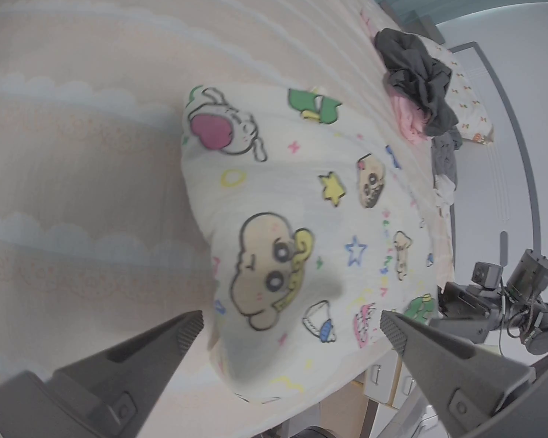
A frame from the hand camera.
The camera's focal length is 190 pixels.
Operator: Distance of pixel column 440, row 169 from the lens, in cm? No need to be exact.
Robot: Roughly 53 cm.
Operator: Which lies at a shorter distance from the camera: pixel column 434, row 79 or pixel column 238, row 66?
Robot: Pixel column 238, row 66, it seems.
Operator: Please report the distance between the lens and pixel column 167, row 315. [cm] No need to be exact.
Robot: Roughly 9 cm.
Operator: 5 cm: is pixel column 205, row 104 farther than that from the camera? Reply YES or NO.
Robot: YES.
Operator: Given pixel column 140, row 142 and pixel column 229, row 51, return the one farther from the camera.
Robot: Pixel column 229, row 51, by depth.
